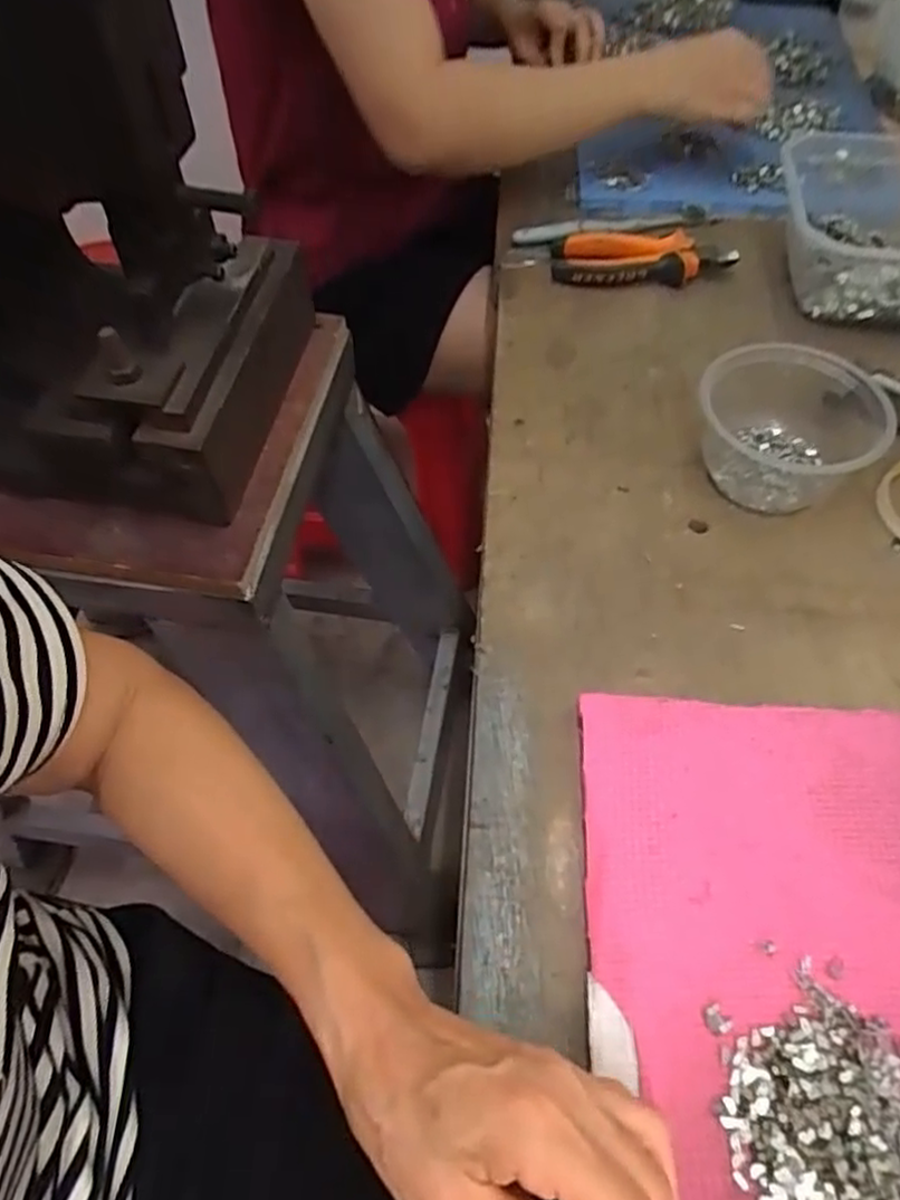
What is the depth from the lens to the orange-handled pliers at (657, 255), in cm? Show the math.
Edge pixels: (551, 258), (739, 258)
True span across the view: about 15.8 cm
Span in pixels = 739 - 551 = 188 px
Focal length: about 770 px
Depth = focal length * true span / span in pixels = 770 * 15.8 / 188 = 64.7 cm
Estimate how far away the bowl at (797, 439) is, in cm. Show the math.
Edge pixels: (701, 428), (897, 428)
True span across the view: about 12.8 cm
Span in pixels = 897 - 701 = 196 px
Depth = focal length * true span / span in pixels = 770 * 12.8 / 196 = 50.3 cm
